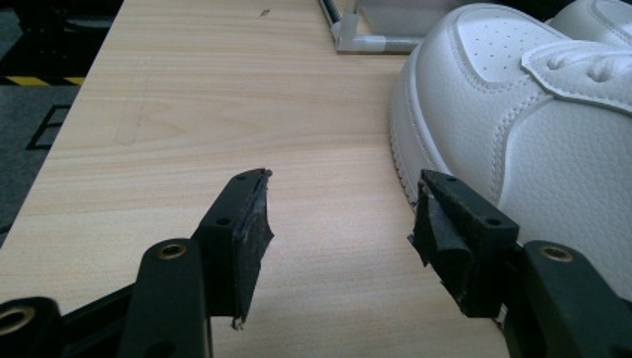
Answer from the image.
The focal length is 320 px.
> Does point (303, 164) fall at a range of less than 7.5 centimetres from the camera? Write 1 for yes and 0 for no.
0
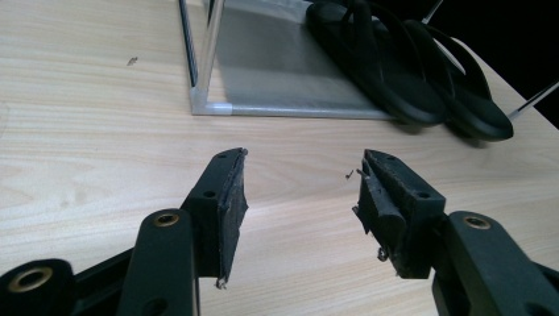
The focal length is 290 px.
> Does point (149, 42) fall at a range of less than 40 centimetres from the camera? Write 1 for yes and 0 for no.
1
